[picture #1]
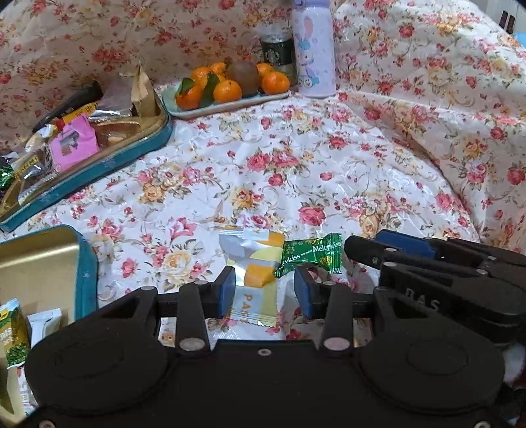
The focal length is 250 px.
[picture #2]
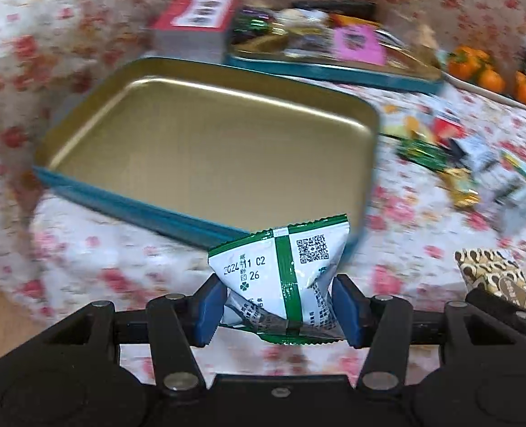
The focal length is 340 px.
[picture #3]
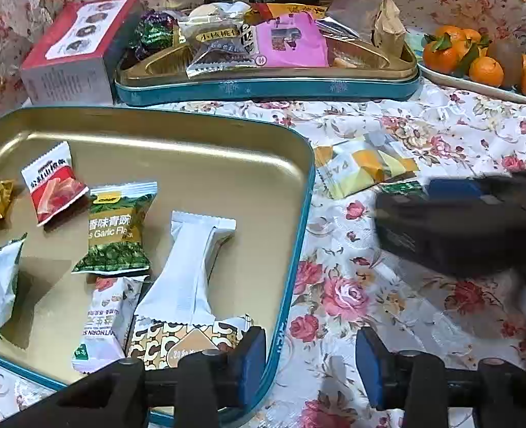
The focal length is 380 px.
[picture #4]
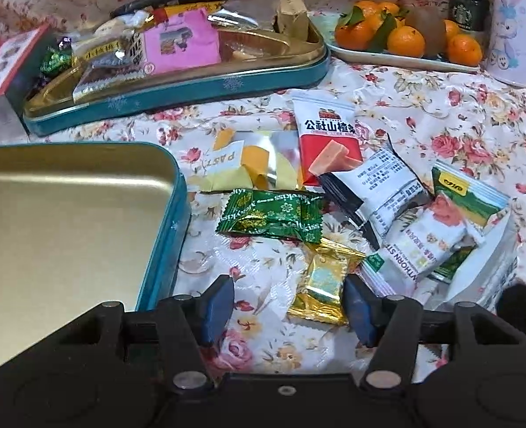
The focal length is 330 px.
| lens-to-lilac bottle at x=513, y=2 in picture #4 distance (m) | 0.225 |
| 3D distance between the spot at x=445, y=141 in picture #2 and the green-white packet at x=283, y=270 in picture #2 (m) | 0.278 |
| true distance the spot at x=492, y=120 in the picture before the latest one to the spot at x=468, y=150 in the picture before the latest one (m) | 0.066 |
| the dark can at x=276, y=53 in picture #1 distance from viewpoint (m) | 0.347 |
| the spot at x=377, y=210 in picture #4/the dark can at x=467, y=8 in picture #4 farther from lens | dark can at x=467, y=8 in picture #4 |
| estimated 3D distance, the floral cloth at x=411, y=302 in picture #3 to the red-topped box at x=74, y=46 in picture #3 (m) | 0.378 |
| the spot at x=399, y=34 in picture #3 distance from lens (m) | 0.338 |
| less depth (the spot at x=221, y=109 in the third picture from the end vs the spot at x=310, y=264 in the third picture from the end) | spot at x=310, y=264 in the third picture from the end |
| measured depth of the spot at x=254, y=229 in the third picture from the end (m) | 0.266 |
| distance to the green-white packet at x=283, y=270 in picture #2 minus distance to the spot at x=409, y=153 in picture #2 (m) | -0.175 |
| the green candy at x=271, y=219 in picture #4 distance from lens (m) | 0.179 |
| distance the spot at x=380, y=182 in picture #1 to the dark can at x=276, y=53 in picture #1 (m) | 0.276 |
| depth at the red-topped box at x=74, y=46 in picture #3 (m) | 0.326 |
